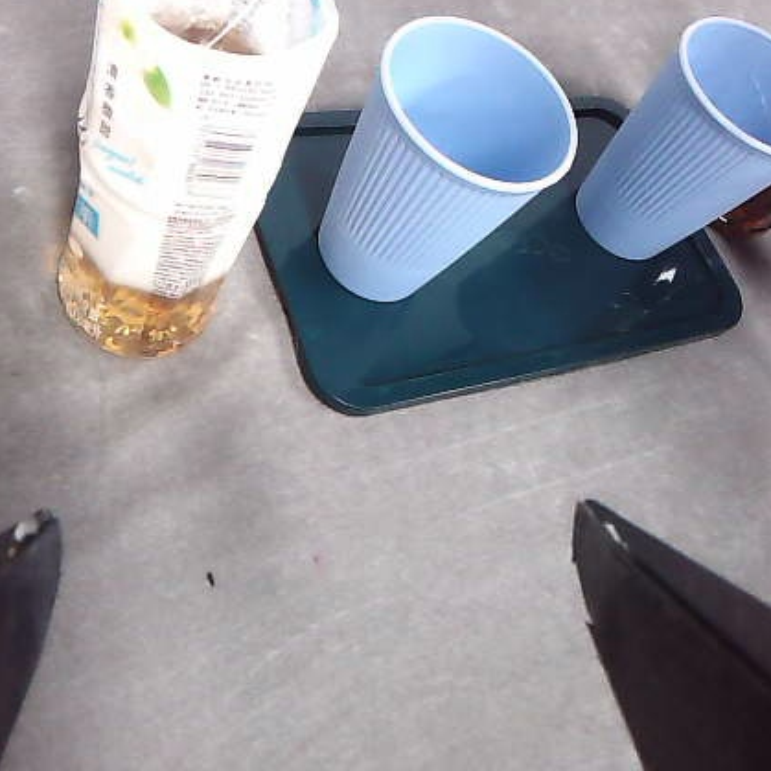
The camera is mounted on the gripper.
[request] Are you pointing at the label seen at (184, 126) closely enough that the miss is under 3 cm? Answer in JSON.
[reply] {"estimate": false}
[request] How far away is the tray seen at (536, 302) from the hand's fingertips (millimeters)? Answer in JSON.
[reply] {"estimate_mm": 313}
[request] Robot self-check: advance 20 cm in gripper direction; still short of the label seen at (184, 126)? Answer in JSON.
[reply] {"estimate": false}
